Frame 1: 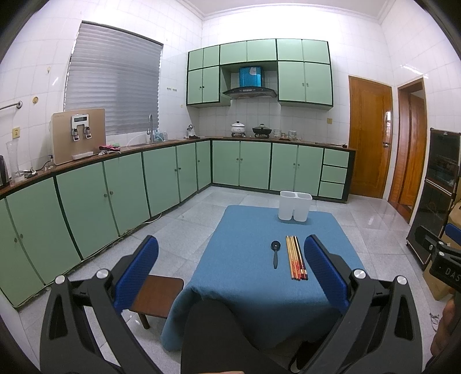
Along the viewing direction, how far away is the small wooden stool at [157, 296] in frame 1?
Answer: about 647 mm
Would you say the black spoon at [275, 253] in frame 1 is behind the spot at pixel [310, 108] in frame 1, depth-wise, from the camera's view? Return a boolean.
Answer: false
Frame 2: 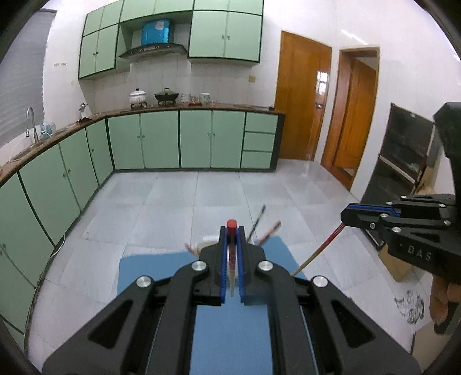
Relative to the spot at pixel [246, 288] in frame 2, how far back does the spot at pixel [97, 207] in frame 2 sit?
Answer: about 1326 mm
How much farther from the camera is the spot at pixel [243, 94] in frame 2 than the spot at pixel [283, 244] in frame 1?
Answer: 1550 mm
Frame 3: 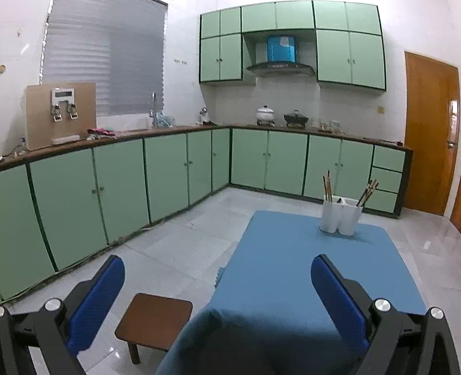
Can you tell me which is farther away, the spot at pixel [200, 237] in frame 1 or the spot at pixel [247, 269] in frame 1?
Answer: the spot at pixel [200, 237] in frame 1
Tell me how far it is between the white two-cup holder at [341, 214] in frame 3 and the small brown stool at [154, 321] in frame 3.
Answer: about 781 mm
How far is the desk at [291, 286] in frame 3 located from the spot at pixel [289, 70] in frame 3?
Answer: about 2499 mm
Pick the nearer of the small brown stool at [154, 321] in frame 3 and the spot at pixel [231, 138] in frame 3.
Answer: the small brown stool at [154, 321] in frame 3
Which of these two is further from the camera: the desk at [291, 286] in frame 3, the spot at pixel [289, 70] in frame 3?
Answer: the spot at pixel [289, 70] in frame 3
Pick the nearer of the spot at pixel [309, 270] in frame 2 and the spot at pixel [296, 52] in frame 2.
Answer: the spot at pixel [309, 270] in frame 2
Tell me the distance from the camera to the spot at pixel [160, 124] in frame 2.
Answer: about 1778 mm
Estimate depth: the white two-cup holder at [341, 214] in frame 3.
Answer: about 768 mm
